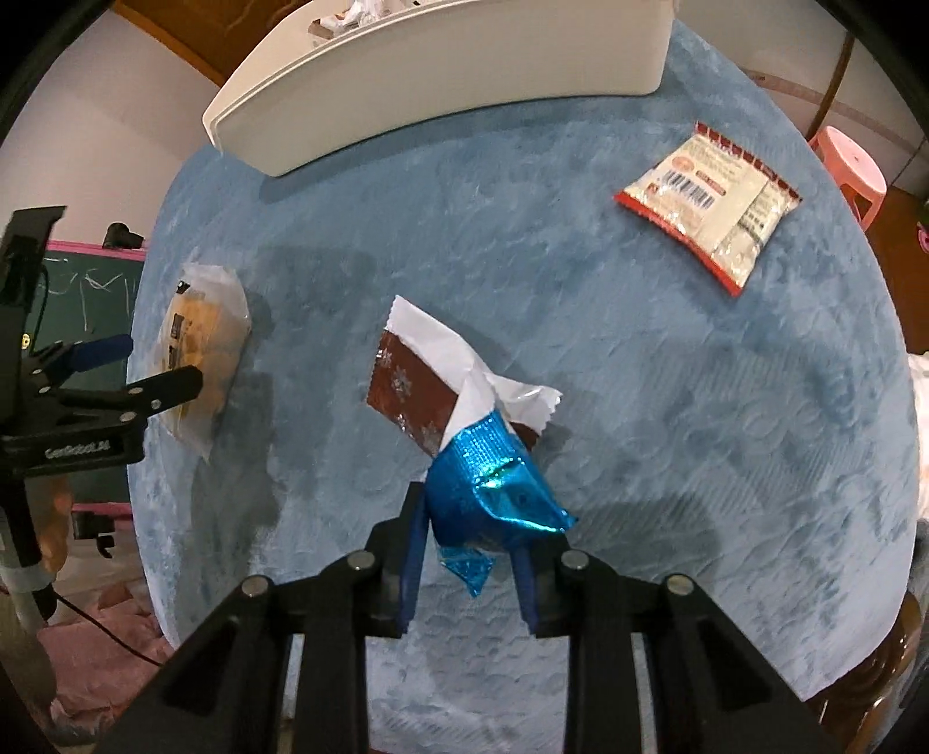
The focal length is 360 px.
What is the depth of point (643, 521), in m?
0.11
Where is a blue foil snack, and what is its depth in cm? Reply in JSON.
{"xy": [488, 498], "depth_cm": 8.4}
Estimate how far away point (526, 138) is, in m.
0.15
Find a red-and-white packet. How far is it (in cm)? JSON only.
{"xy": [711, 195], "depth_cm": 10.6}
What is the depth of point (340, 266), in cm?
16.9
